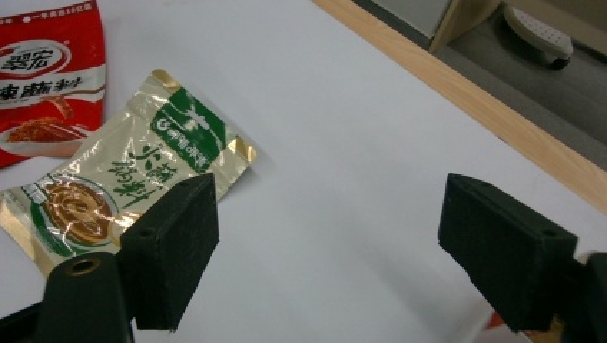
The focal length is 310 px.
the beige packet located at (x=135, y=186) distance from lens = 26 centimetres
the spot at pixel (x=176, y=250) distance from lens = 7 centimetres
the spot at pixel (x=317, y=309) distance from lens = 23 centimetres
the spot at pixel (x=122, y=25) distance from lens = 39 centimetres
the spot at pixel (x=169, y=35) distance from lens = 39 centimetres
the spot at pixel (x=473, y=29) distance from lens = 162 centimetres
